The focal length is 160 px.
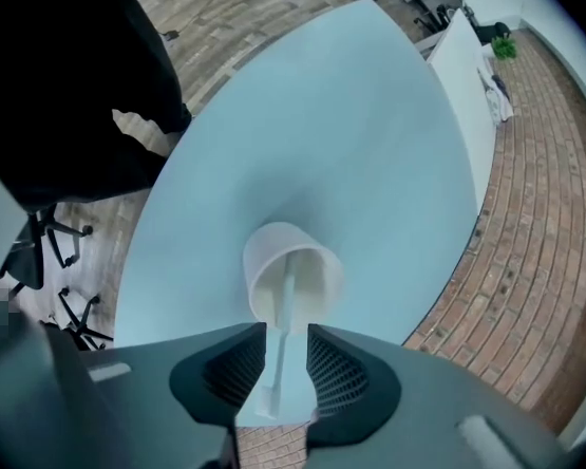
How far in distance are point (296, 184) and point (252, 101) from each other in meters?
0.107

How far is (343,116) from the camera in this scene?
0.599ft

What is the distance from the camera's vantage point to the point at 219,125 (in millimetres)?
145

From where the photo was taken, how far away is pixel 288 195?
18.8 centimetres

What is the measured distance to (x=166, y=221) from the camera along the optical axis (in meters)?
0.151

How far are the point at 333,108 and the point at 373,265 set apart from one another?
0.250m

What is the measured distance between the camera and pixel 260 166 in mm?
170

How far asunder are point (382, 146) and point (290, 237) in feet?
0.679

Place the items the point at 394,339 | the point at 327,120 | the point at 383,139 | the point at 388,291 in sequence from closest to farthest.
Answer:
1. the point at 327,120
2. the point at 383,139
3. the point at 388,291
4. the point at 394,339

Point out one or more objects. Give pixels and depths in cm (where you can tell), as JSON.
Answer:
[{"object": "toothbrush", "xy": [277, 370]}, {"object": "bench", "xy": [317, 126], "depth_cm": 17.7}, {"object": "cup", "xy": [320, 279]}]

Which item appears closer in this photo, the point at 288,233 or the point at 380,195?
the point at 288,233

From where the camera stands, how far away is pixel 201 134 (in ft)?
0.465

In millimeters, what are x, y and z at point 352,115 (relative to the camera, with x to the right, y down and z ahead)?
(80, -162, 185)

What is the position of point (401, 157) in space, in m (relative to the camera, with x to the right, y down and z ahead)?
(0.181, -0.130, 0.228)

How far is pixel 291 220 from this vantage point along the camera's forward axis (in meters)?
0.196

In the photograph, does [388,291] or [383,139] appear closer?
[383,139]

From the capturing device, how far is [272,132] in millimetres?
164

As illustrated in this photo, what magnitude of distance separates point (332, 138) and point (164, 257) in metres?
0.252
